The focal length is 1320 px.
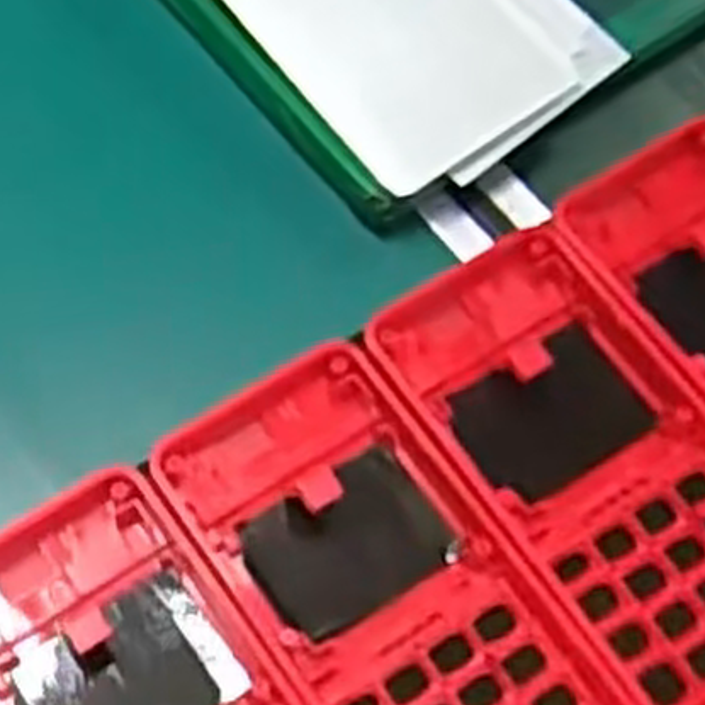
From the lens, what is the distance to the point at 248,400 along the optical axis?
32.7 cm

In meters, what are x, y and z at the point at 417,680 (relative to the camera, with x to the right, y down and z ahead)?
(0.014, 0.076, 0.312)

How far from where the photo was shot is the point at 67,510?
30.7 cm

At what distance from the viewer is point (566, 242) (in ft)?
1.162

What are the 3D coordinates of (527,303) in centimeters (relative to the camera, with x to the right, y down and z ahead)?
(4.6, -1.3, 36.3)

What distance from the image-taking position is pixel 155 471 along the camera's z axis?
31.0cm

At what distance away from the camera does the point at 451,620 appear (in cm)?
31.8

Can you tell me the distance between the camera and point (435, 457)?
0.326 m

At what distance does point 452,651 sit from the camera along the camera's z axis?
31.6 cm

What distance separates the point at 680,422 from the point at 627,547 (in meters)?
0.035

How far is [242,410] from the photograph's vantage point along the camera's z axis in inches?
12.90

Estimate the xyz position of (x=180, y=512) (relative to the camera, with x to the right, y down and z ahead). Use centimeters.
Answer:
(-4.1, 3.8, 31.1)

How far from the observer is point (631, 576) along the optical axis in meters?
0.331
